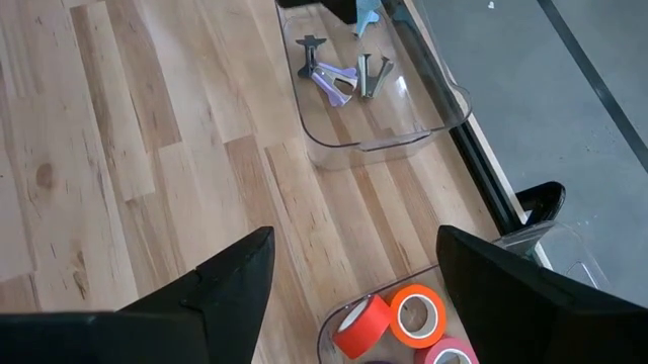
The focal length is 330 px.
Query: Looking at this photo, would you say the point at (x=553, y=234) is nearer to the camera than the point at (x=158, y=61)?
[a] No
[b] Yes
Result: b
Query: In three-dimensional space, how far apart are the point at (x=455, y=66) and the point at (x=539, y=47)?
[a] 0.47 meters
[b] 0.15 meters
[c] 0.32 meters
[d] 0.22 meters
Result: a
Query: What is the depth separation between the point at (x=288, y=231) and the point at (x=568, y=147), the farther of the two?
[a] 0.67 meters
[b] 1.04 meters
Result: b
Query: What's the depth of the point at (x=539, y=47) in this frame?
[a] 1.55 meters
[b] 0.49 meters
[c] 0.87 meters
Result: a
Query: Looking at this photo, what's the depth of the point at (x=455, y=66)?
[a] 1.46 meters
[b] 0.93 meters
Result: a
Query: What is the true 3D distance from the point at (x=537, y=88) to the point at (x=158, y=61)?
[a] 0.79 meters
[b] 1.61 meters
Result: b
Query: distance the point at (x=568, y=147) and the point at (x=288, y=231)
[a] 1.52 meters
[b] 2.26 meters
Result: a
